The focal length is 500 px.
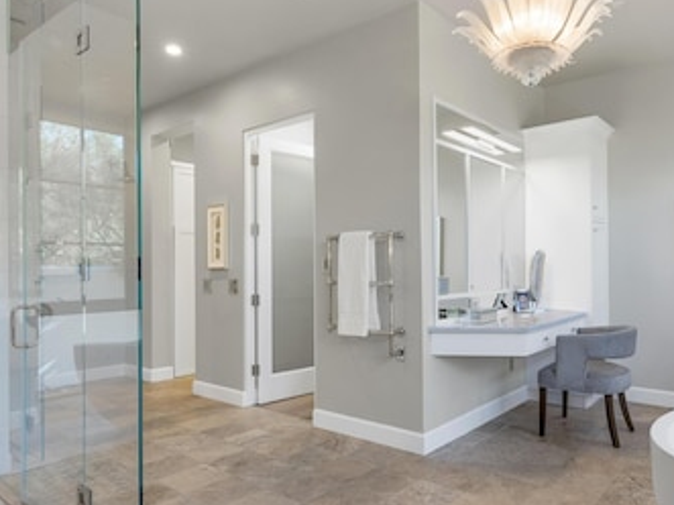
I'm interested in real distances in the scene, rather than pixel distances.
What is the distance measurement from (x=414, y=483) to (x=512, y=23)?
92.2 inches

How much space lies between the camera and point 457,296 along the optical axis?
11.6ft

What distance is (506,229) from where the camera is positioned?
4.10 metres

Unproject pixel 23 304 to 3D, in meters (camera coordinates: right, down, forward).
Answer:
(-1.64, 0.29, 3.03)

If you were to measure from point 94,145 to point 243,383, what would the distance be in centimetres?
243

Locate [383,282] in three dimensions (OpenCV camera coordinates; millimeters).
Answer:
(344, 202, 3327)

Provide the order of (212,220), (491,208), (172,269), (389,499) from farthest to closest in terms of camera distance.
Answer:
1. (172,269)
2. (212,220)
3. (491,208)
4. (389,499)

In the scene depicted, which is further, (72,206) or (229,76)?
(229,76)

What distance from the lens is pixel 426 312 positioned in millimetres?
3180

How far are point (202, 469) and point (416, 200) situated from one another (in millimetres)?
2075

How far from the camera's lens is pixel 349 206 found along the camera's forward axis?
3.60 meters

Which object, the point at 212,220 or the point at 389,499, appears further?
the point at 212,220

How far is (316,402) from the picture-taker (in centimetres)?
374

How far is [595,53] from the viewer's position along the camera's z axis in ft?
12.5

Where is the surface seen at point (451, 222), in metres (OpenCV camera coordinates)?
(0.85, -0.21, 3.53)

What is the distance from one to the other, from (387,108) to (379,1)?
0.66 meters

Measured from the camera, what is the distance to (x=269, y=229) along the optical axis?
454 centimetres

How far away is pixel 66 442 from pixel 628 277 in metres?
4.07

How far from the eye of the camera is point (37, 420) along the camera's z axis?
2.89 m

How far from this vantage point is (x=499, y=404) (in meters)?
3.80

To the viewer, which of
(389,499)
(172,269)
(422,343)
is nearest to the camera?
(389,499)

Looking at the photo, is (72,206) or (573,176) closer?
(72,206)

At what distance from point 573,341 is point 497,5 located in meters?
2.04
